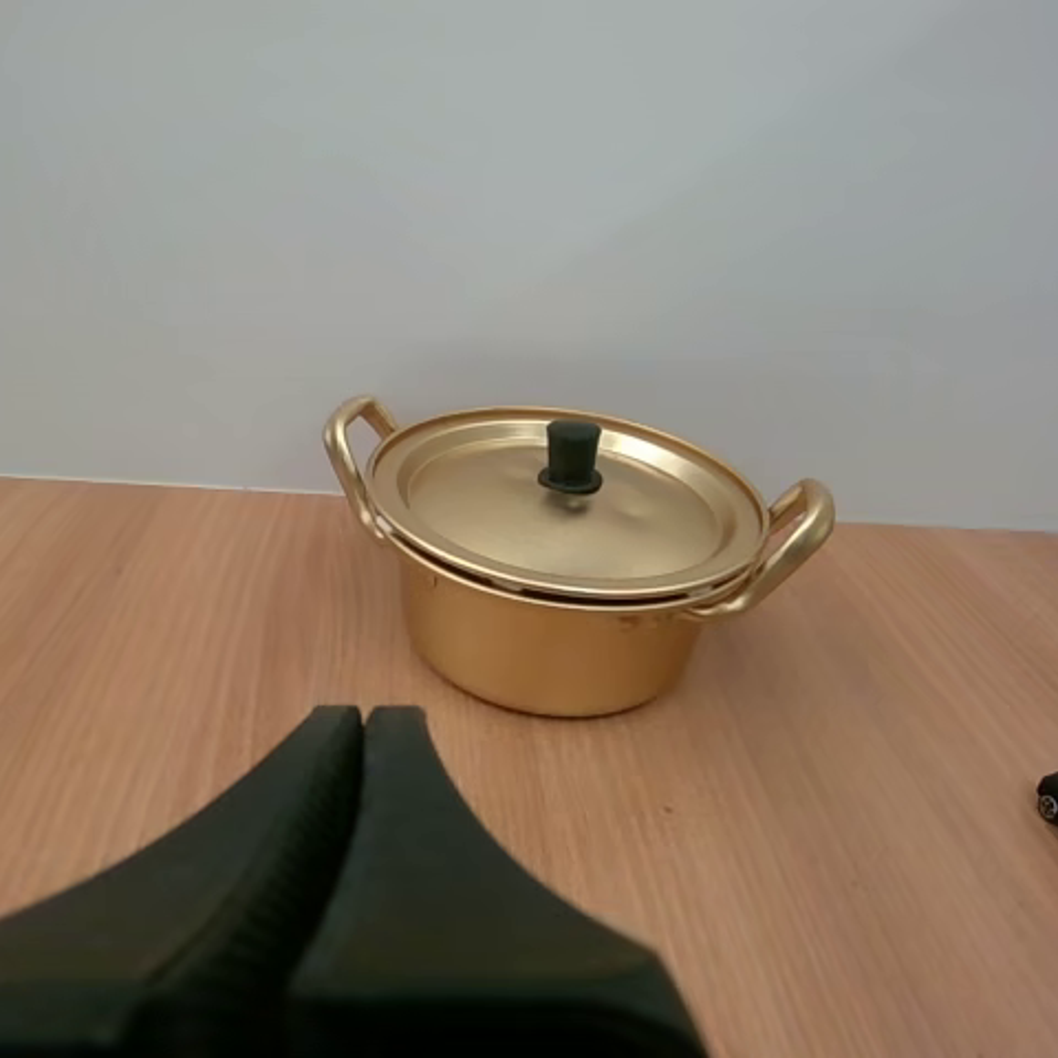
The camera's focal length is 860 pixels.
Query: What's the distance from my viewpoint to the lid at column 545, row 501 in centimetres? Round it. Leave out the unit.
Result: 35
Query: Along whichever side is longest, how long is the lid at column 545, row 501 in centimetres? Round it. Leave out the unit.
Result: 16
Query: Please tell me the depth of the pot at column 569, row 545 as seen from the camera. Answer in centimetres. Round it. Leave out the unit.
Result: 32
